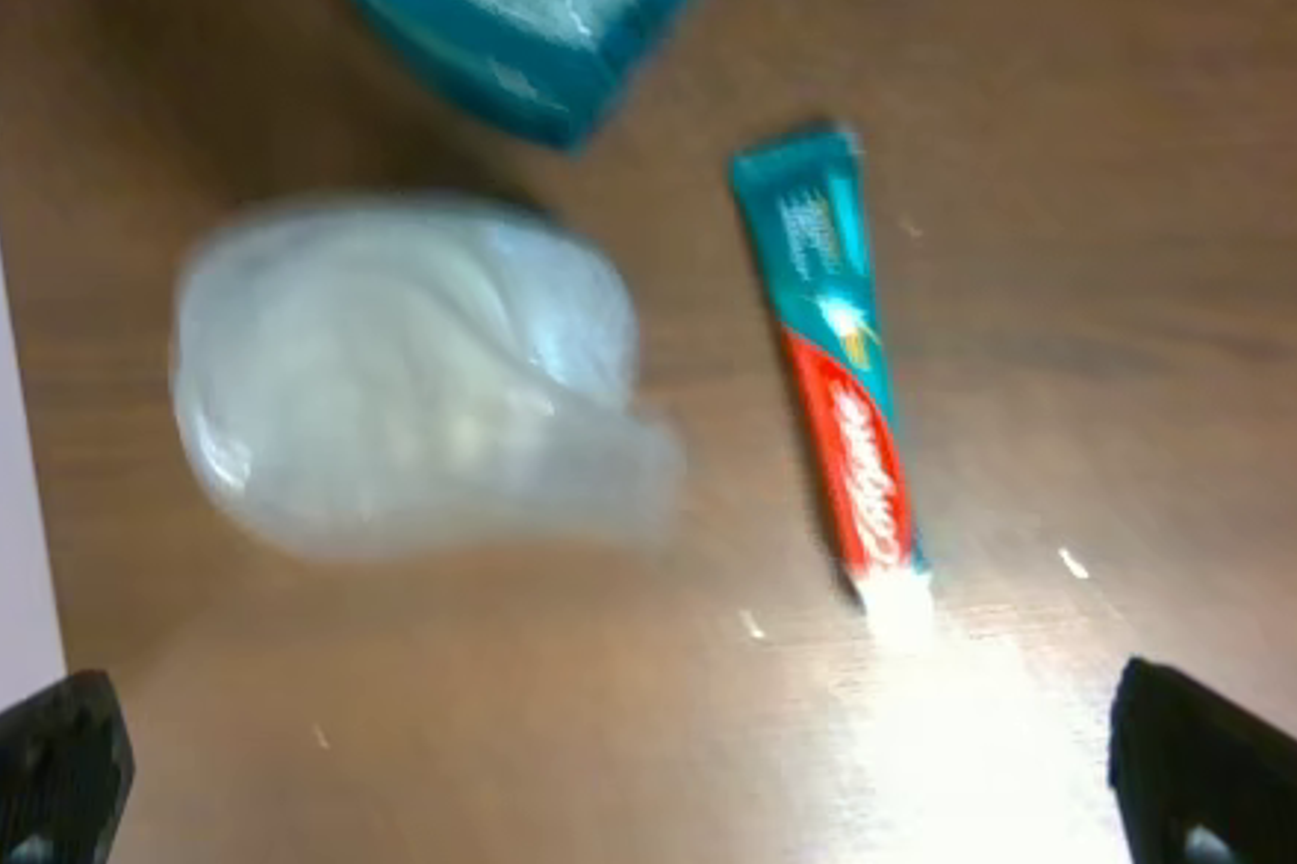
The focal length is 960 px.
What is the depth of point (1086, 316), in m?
0.280
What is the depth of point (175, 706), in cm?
28.2
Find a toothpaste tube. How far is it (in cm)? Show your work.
Pixel: (800, 172)
Edge pixels: (790, 138), (868, 609)
Size in the image = √((868 - 790)² + (609 - 138)²) = 477 px
Physical size ≈ 13.5 cm
Distance from the camera = focal length · physical size / size in the image = 960 · 13.5 / 477 = 27.2 cm
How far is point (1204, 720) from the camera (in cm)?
8.1
